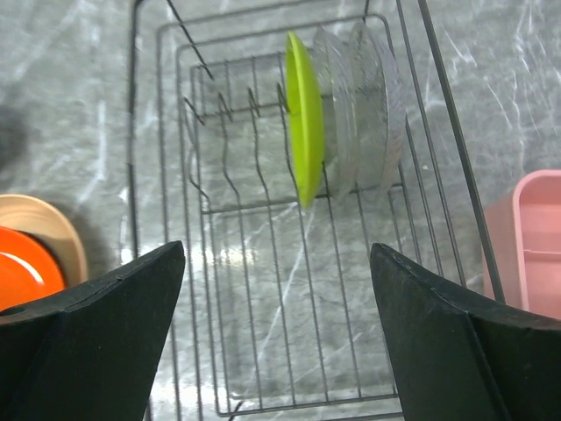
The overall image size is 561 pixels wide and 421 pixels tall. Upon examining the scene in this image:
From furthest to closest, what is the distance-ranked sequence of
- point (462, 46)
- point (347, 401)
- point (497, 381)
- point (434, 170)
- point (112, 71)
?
point (112, 71), point (462, 46), point (434, 170), point (347, 401), point (497, 381)

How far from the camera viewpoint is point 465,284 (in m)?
0.34

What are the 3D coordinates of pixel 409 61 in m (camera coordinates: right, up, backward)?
(0.141, 0.169, -0.393)

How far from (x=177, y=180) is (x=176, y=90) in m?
0.11

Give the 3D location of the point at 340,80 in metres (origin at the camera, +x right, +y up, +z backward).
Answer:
(0.037, 0.090, -0.241)

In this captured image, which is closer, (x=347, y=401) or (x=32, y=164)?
(x=347, y=401)

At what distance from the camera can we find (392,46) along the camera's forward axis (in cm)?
39.8

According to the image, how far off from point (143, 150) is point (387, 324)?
1.185 feet

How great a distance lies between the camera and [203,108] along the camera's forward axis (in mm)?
405

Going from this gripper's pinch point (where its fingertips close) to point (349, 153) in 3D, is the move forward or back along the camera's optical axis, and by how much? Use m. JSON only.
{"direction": "forward", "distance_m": 0.104}

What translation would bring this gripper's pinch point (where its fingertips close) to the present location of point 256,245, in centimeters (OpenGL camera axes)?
(-2.7, -2.0, -21.7)

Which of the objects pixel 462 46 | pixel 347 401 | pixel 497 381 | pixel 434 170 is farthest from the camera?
pixel 462 46

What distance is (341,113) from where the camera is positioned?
0.795 feet

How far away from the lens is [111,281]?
0.321 ft

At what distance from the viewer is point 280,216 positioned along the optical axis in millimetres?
370

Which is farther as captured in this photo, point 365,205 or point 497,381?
point 365,205

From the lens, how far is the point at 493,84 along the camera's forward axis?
0.38 metres

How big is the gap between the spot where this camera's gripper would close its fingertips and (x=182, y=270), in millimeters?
42

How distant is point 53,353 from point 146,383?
53 millimetres

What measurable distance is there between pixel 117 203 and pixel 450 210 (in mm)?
363

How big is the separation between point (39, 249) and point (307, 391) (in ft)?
1.01

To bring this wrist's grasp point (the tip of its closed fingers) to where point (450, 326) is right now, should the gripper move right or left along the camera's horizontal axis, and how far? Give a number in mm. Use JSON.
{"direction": "right", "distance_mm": 42}

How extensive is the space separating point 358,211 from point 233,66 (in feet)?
0.75

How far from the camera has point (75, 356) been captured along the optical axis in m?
0.08

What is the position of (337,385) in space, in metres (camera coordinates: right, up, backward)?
(0.049, -0.171, -0.331)

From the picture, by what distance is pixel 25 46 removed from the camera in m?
0.45

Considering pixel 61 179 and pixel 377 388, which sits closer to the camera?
pixel 377 388
